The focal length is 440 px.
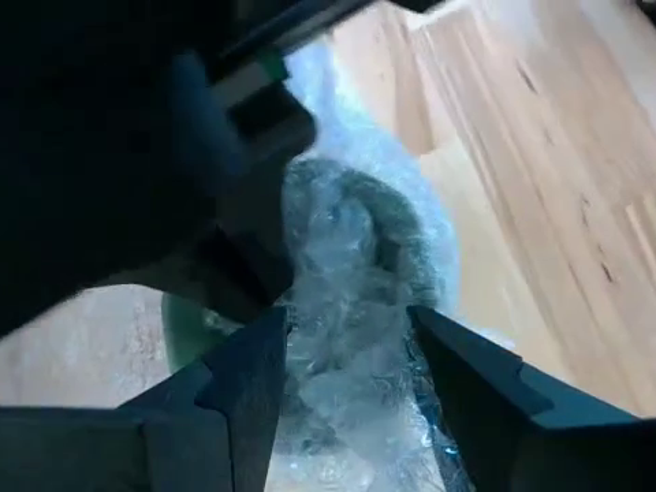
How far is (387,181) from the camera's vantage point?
0.401 feet

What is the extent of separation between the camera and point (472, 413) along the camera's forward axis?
73 mm

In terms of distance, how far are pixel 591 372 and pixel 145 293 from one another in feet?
0.77

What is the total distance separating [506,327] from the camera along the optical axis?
0.20 meters

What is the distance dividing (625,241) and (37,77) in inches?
8.52

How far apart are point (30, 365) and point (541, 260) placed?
1.019 ft

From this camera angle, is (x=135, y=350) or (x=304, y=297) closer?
(x=304, y=297)

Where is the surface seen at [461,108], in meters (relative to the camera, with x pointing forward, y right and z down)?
(0.229, 0.068, -0.070)

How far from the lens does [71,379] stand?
0.876 feet

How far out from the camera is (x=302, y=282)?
5.07 inches

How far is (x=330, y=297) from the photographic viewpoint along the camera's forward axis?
0.12 meters

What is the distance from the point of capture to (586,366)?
0.19 m

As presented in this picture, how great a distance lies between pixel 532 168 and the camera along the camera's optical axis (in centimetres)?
21.1

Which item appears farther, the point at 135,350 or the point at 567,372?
the point at 135,350

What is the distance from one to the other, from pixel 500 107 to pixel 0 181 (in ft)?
0.73

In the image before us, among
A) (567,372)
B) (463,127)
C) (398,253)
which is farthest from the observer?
(463,127)

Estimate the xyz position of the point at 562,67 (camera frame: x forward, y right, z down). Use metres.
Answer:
(0.218, 0.113, -0.086)

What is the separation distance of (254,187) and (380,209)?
0.04m

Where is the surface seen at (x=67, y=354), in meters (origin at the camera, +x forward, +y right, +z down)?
(0.272, -0.166, 0.069)

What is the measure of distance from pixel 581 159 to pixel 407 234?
13.1 cm

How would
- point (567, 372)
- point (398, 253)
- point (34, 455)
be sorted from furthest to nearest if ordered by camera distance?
point (567, 372), point (398, 253), point (34, 455)

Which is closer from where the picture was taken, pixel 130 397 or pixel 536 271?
pixel 536 271

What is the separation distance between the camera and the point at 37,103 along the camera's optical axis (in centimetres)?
4.2
